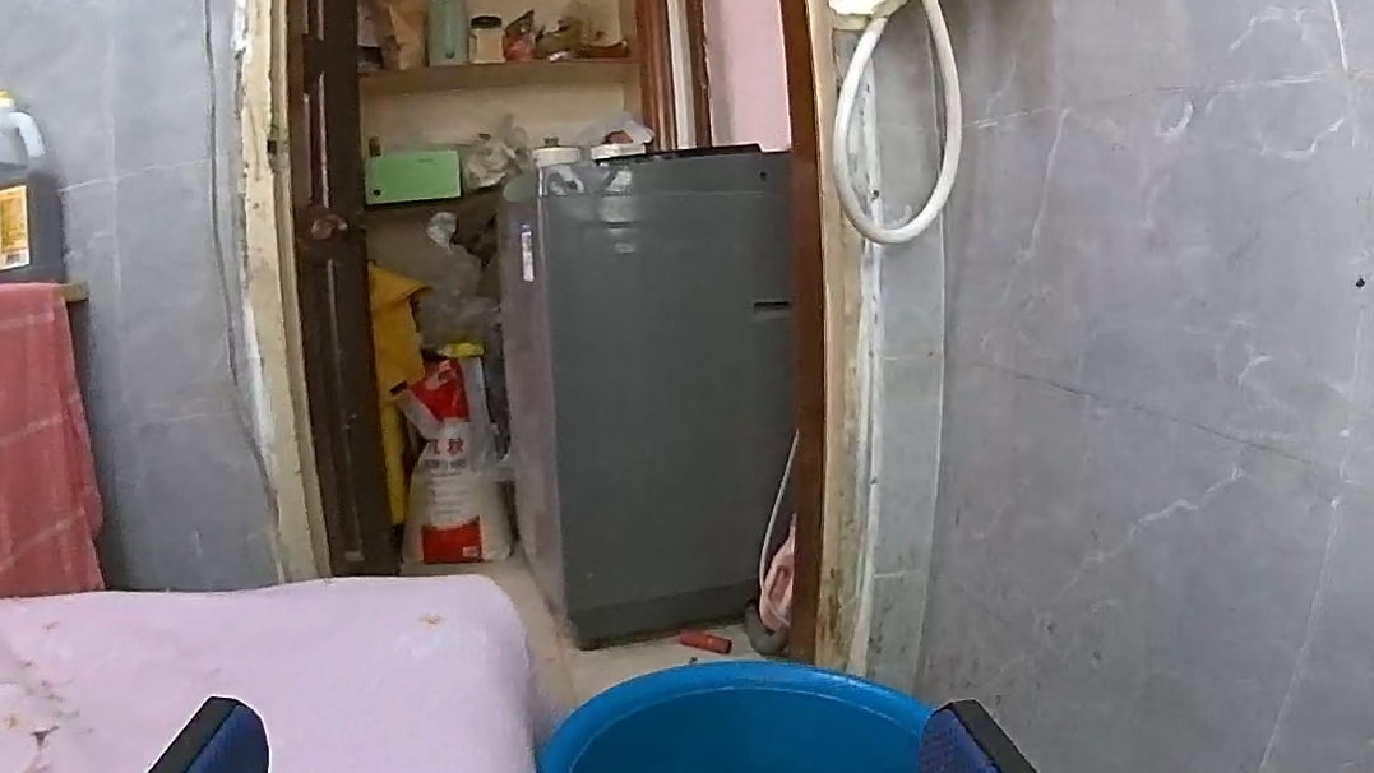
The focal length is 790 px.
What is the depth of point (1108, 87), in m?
0.555
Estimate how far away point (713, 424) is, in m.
1.337
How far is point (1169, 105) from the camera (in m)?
0.484
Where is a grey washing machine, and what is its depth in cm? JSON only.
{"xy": [643, 279], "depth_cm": 125.1}
